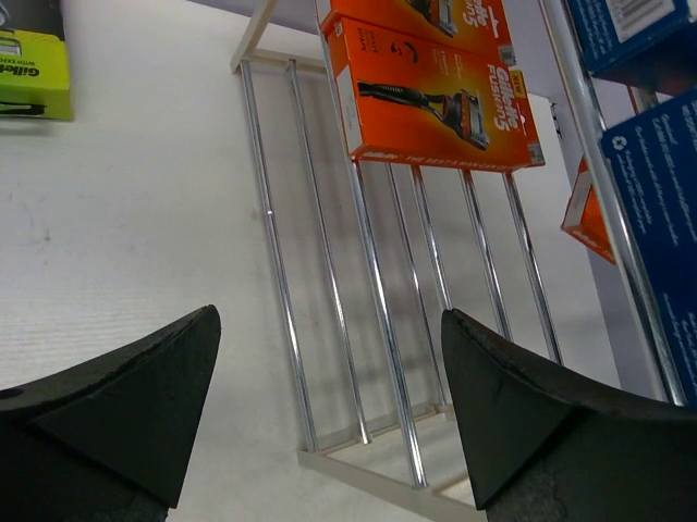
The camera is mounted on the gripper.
[request] Exercise: find the lateral displacement from the fingertips to the lime-green box at (33, 71). I need it in centimeters. Just the number. Count right as positive.
[reply] -25.0
[request] How far in front of the end effector tip, along its axis, is the lime-green box at (33, 71) in centimeters? Just the number.
[reply] 25.0
